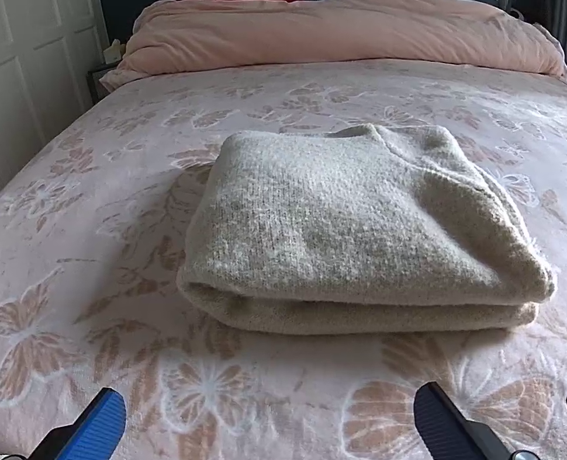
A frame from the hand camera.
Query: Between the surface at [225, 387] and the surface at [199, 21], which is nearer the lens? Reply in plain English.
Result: Of the surface at [199, 21] and the surface at [225, 387], nearest the camera position is the surface at [225, 387].
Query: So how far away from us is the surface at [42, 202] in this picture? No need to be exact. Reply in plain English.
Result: The surface at [42, 202] lies at roughly 39 cm from the camera.
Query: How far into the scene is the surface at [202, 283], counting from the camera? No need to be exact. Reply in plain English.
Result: Relative to the camera, the surface at [202, 283] sits at a depth of 20 cm.
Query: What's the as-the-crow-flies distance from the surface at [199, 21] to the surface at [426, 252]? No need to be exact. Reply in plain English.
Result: Measured point to point, the surface at [199, 21] and the surface at [426, 252] are 104 cm apart.
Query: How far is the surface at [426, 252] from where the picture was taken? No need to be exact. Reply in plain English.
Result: The surface at [426, 252] appears at a camera distance of 20 cm.
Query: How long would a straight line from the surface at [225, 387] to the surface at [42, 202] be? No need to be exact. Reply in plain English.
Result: A straight line from the surface at [225, 387] to the surface at [42, 202] would be 37 cm long.
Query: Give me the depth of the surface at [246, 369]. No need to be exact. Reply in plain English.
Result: The estimated depth of the surface at [246, 369] from the camera is 20 cm.
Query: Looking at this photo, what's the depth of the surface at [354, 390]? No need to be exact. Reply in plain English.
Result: Looking through the camera, the surface at [354, 390] is about 19 cm away.
